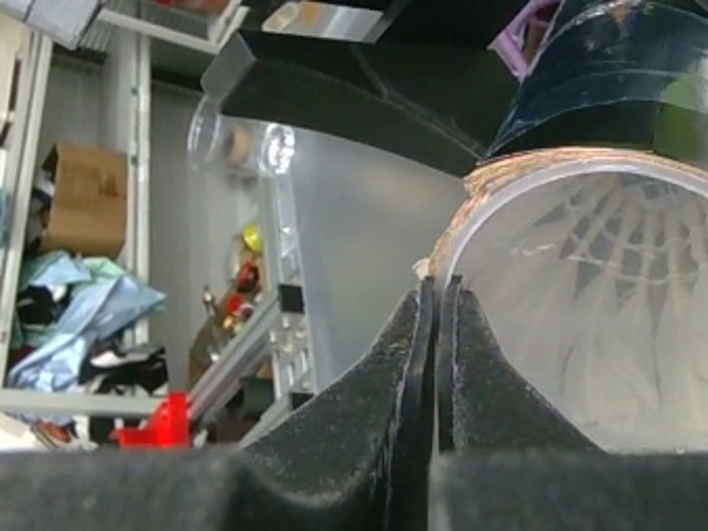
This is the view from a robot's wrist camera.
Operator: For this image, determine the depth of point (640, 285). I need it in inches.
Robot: 6.4in
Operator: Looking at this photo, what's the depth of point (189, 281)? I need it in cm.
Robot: 257.8cm
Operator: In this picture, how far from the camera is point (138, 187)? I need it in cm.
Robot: 244.1cm
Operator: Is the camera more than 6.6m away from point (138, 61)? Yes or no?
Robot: no
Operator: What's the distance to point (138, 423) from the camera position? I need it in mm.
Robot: 2051mm
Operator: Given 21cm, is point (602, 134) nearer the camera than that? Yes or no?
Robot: yes
